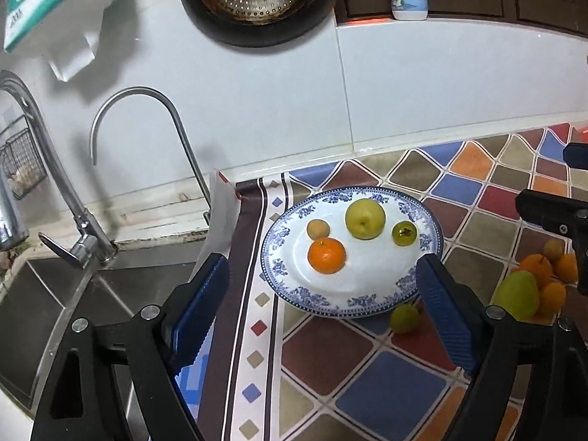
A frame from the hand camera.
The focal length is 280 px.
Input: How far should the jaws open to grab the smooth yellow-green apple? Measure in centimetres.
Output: About 4.9 cm.
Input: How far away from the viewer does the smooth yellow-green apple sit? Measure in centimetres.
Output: About 31.8 cm.
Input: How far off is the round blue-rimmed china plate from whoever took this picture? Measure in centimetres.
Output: About 35.5 cm.
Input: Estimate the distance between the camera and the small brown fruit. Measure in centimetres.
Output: About 34.5 cm.
